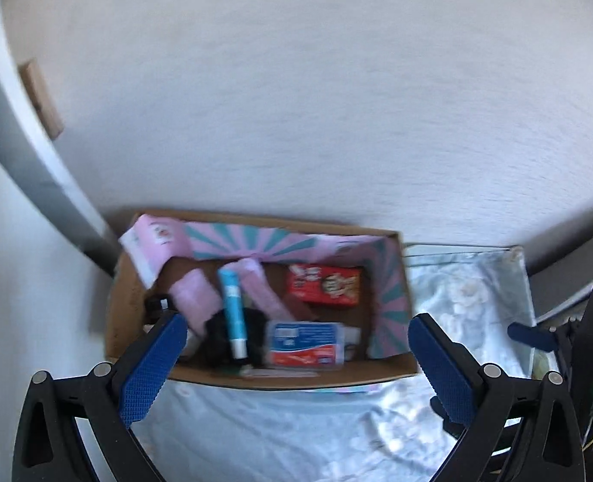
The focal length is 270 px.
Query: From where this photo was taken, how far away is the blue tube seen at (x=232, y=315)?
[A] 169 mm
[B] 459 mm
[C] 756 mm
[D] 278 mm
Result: D
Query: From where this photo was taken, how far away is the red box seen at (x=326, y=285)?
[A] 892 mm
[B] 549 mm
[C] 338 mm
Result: C
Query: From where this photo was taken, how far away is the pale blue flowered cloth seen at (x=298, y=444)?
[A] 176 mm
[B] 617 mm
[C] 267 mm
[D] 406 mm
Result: C
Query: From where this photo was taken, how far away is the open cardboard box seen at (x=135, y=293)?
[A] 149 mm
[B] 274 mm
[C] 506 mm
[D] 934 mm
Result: B
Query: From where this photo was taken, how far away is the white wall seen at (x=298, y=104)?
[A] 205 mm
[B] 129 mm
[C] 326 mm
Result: A
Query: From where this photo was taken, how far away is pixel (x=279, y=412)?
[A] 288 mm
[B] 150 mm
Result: A
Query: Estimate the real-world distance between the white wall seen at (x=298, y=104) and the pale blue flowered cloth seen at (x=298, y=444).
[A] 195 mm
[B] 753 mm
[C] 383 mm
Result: C
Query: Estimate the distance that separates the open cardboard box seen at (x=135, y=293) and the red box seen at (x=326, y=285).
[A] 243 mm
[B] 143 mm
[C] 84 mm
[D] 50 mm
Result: A
